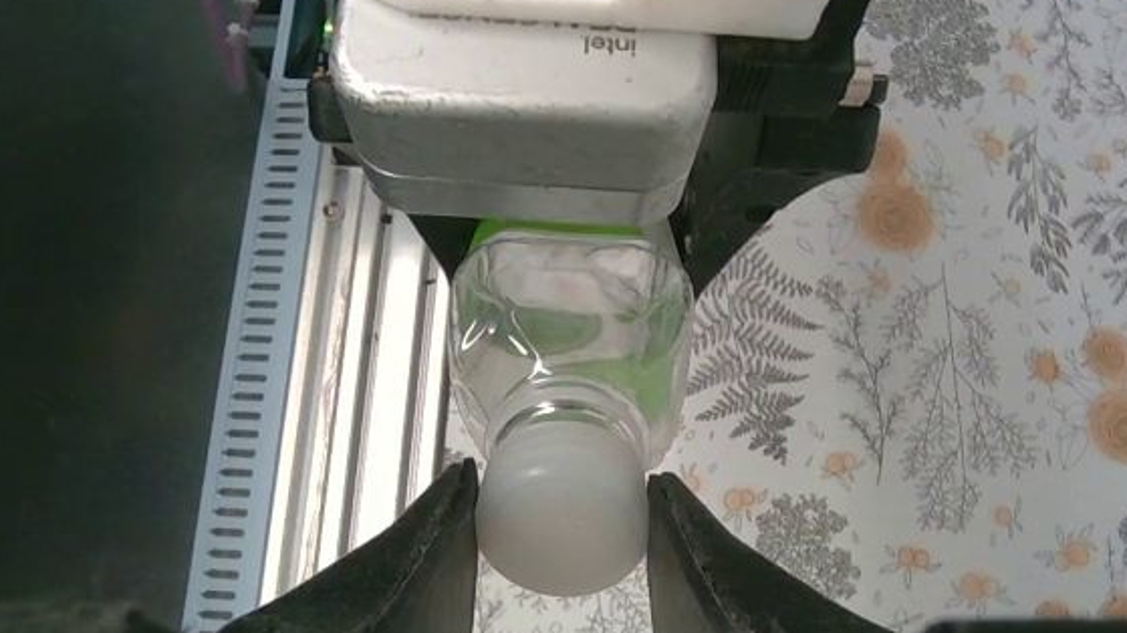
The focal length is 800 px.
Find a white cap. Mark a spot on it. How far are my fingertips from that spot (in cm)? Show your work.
Where the fingertips would meet: at (565, 488), depth ≈ 14.9 cm
White cap: at (563, 484), depth ≈ 13.5 cm
Forward = object depth − fingertip depth = 13.5 − 14.9 = -1.4 cm
Right of the fingertips ≈ 0.0 cm
Down from the fingertips ≈ -0.2 cm
Straight-line distance = √(forward² + right² + down²) = √((-1.4)² + 0.0² + (-0.2)²) = 1.4 cm
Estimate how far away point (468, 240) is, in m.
0.201
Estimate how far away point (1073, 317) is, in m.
0.453
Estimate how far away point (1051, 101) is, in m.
0.485
